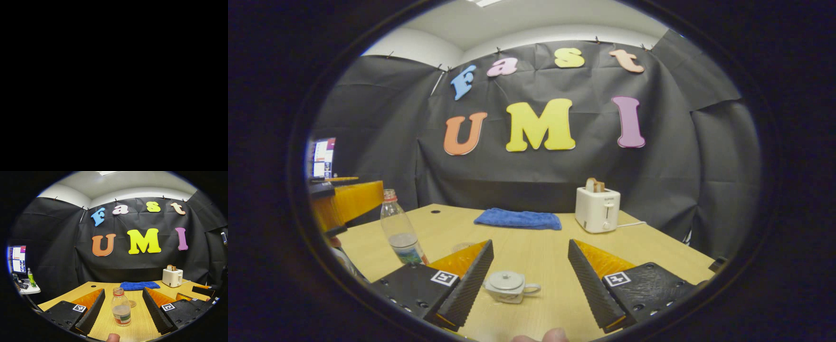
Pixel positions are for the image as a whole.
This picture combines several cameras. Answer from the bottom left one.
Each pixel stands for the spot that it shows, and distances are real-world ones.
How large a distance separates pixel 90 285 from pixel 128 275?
411 mm

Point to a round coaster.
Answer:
(132, 303)

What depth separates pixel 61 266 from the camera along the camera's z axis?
2.347ft

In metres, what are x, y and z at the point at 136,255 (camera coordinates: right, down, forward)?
(0.223, -0.015, 0.725)

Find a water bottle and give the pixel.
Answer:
(121,306)

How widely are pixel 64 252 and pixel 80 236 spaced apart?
32.5 centimetres

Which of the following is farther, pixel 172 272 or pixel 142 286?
pixel 142 286

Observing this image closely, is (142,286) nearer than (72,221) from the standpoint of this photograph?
Yes

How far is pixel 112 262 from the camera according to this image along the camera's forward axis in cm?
77.9

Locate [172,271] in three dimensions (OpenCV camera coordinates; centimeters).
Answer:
(43.5, 13.3, 43.4)

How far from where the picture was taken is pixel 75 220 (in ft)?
3.023

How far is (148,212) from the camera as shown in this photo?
0.709m

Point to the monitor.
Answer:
(17, 259)

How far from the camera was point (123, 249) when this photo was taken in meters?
0.773

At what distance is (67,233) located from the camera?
32.62 inches

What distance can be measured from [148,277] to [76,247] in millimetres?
955

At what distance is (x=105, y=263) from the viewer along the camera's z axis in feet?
2.618

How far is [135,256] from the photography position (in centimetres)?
72.7

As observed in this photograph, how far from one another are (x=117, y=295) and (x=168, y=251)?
0.745m
